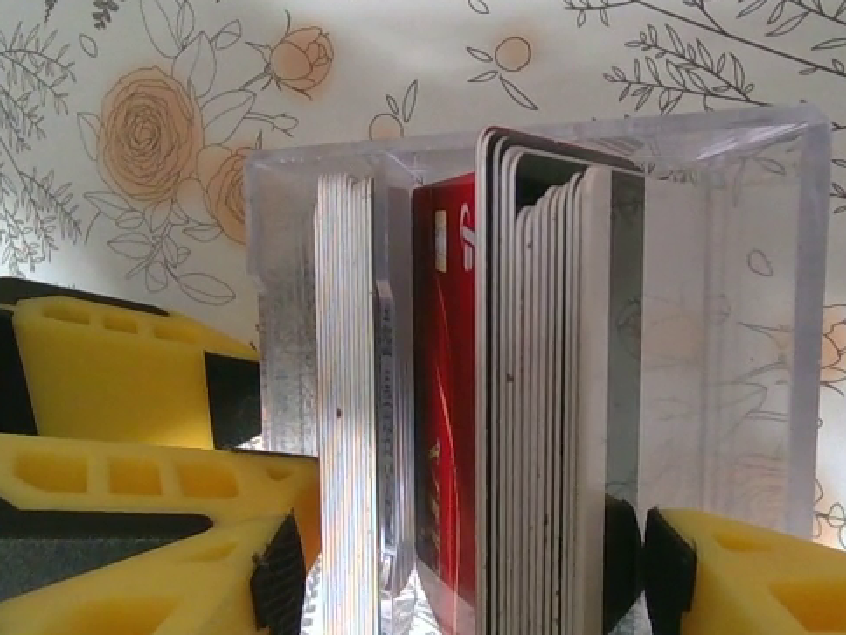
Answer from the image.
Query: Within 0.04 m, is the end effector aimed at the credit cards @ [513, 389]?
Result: yes
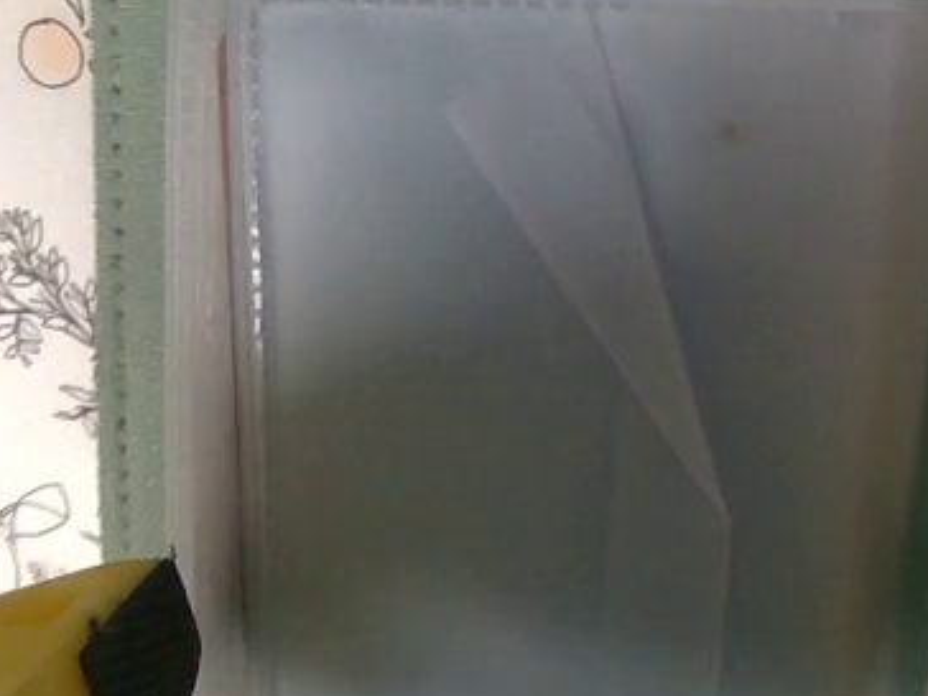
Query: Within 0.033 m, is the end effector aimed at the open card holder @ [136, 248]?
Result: no
